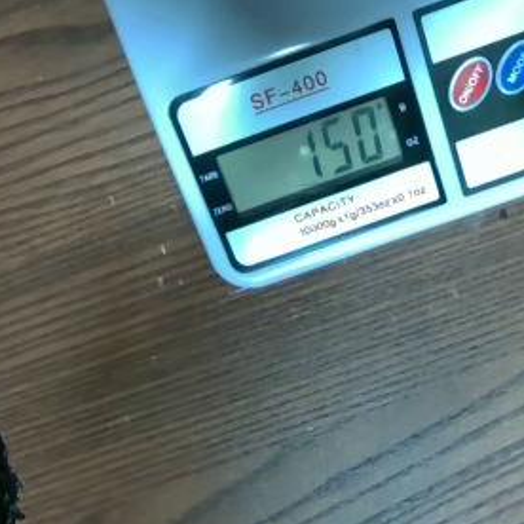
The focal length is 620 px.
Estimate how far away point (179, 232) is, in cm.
20.3
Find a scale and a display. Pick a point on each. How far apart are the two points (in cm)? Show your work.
Scale: pixel (386, 86), depth ≈ 17.7 cm
Display: pixel (340, 145), depth ≈ 18.1 cm
Gap across the image ≈ 2.1 cm
Depth gap = 18.1 - 17.7 = 0.4 cm
Straight-line distance = sqrt(gap across the image^2 + depth gap^2) = sqrt(2.1^2 + 0.4^2) = 2.1 cm
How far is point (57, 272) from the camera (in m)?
0.205
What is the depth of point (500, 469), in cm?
22.2
